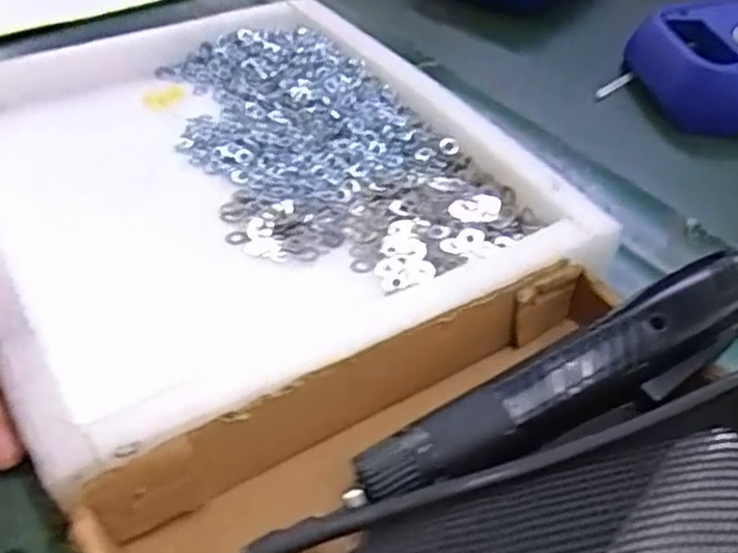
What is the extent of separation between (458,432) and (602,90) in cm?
39.0

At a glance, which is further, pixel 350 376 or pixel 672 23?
pixel 672 23

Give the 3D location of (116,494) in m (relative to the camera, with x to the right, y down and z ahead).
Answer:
(-0.092, 0.080, 0.269)

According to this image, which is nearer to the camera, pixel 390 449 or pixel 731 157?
pixel 390 449

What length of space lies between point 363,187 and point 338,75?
4.51 inches

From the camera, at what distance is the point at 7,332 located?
0.325m

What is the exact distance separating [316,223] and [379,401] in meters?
0.124

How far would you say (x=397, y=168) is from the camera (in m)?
0.445

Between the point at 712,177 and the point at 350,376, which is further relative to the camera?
the point at 712,177

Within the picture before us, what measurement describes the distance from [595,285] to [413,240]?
9.7cm

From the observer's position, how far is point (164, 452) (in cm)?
27.7

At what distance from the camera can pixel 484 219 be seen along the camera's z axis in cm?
40.2

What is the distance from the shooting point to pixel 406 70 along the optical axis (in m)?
0.505

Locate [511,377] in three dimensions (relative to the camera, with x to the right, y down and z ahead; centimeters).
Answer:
(5.9, 4.2, 30.1)

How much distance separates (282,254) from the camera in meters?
0.393

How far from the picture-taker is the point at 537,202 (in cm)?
40.4

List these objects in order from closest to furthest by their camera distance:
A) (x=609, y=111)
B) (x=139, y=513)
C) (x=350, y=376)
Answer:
(x=139, y=513)
(x=350, y=376)
(x=609, y=111)

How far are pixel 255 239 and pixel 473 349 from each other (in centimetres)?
13.6

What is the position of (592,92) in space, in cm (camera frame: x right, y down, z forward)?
(18.1, -14.8, 59.1)

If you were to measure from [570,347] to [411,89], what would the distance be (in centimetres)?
24.3

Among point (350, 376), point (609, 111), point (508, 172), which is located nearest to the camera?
point (350, 376)

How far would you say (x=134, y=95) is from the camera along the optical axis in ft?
1.700

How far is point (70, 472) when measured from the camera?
0.900 ft
